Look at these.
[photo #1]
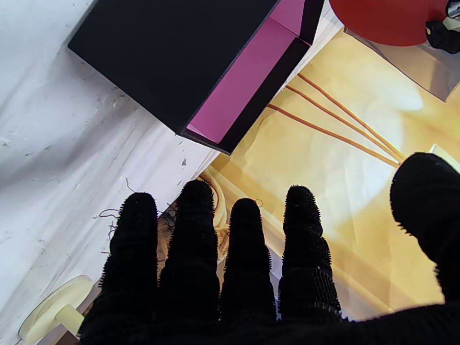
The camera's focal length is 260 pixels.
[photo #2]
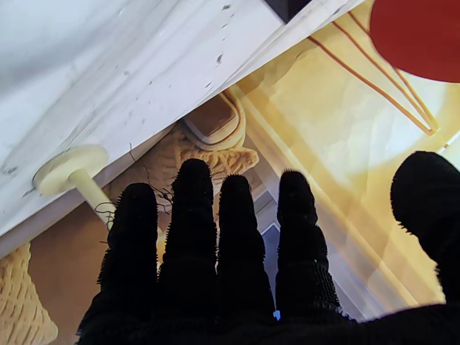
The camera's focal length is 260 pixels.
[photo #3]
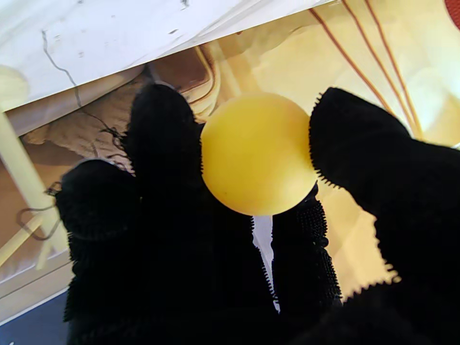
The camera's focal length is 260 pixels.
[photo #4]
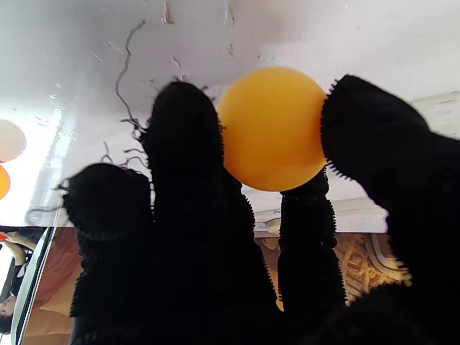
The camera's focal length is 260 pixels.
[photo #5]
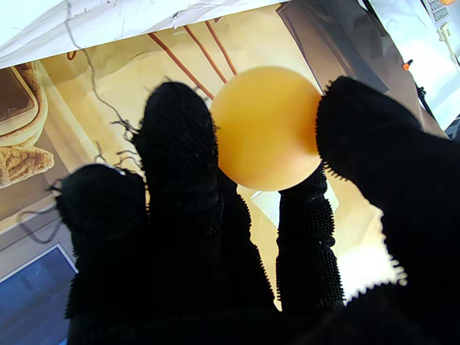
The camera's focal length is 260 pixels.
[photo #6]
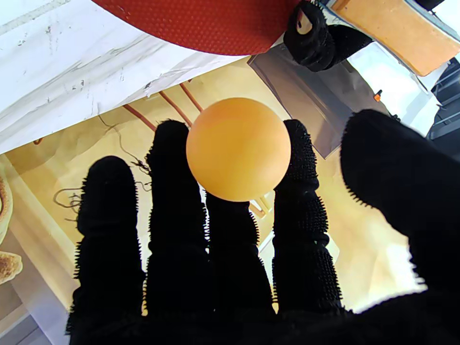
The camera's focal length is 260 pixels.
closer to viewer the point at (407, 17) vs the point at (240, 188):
The point at (240, 188)
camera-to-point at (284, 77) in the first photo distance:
23.4 cm
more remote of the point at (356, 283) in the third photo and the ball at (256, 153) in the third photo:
The point at (356, 283) in the third photo
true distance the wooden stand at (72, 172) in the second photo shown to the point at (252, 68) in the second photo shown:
34.9 cm
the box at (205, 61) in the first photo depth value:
11.7 cm
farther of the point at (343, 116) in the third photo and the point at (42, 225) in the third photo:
The point at (42, 225) in the third photo
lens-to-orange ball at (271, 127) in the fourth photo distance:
9.3 cm
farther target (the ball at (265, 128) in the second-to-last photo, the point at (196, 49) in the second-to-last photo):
The point at (196, 49) in the second-to-last photo
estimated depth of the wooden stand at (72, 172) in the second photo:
33.3 cm
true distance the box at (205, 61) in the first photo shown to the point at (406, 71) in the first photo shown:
90.8 cm
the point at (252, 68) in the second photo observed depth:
49.4 cm
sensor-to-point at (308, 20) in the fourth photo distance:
9.8 cm
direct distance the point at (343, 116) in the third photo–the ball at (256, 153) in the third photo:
3.1 cm
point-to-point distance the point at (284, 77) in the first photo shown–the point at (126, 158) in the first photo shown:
16.4 cm
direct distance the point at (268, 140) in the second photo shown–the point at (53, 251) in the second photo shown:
46.4 cm
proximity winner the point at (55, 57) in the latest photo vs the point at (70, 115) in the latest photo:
The point at (55, 57) in the latest photo
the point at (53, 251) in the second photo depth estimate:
49.3 cm
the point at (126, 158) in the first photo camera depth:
25.3 cm
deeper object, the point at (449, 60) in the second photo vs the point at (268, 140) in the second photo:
The point at (268, 140) in the second photo
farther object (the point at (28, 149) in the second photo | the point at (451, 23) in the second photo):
The point at (28, 149) in the second photo
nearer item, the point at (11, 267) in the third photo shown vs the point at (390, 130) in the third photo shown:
The point at (390, 130) in the third photo shown
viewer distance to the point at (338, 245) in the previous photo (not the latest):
64.4 cm
